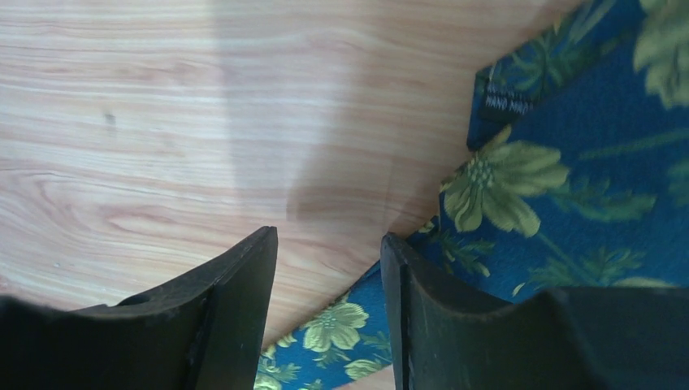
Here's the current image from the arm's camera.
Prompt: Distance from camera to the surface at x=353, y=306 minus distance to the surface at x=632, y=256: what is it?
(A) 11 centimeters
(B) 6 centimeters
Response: (B) 6 centimeters

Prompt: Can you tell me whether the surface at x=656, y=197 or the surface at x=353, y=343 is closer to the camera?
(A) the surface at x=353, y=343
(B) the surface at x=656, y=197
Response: (B) the surface at x=656, y=197

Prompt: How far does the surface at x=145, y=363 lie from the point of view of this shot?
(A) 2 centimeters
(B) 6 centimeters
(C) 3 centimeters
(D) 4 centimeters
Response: (B) 6 centimeters

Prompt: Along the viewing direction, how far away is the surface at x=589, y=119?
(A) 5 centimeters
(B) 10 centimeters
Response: (B) 10 centimeters

